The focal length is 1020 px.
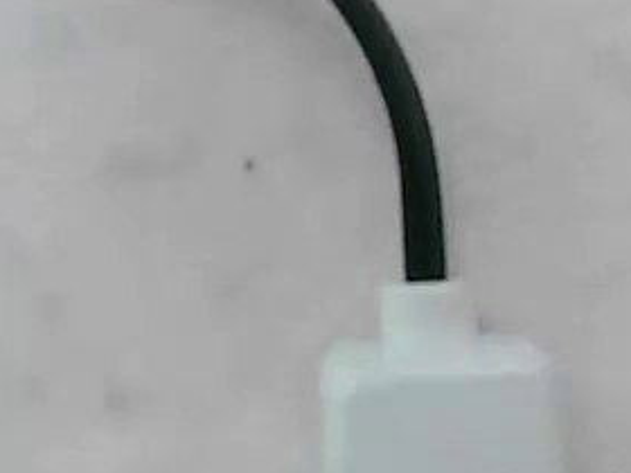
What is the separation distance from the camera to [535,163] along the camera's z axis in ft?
0.42

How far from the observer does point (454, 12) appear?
4.95 inches

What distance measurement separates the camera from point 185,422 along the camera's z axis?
14.1cm

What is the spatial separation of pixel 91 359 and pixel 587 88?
7.5 centimetres

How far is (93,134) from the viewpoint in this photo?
0.14m

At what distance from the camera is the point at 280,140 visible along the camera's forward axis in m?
0.13

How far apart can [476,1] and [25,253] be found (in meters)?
0.07

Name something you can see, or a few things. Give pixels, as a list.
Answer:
- black cord (379, 46)

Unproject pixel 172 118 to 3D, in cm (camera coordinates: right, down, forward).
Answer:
(-1.8, -1.5, 13.4)

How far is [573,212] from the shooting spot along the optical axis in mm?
128

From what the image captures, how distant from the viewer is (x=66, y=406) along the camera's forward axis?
0.472 ft

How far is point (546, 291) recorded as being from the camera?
130 mm

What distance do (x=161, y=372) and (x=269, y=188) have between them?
0.03 meters

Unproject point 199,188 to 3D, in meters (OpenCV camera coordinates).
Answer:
(-0.015, -0.006, 0.135)

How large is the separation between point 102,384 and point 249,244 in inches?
1.17
